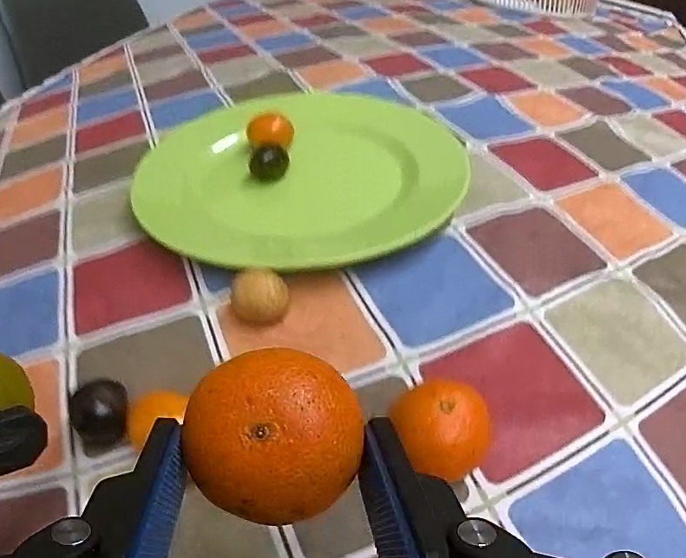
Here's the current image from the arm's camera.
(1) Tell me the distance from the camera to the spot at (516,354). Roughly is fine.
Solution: 242 mm.
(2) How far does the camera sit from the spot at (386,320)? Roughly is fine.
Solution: 260 mm.
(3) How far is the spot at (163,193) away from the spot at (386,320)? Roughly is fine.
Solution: 169 mm.
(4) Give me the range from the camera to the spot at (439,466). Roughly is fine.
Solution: 177 mm.
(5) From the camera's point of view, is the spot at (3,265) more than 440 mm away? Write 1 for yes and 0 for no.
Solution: 0
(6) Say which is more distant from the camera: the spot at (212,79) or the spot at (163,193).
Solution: The spot at (212,79).
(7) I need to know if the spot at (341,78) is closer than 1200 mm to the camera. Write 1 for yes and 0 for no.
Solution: 1
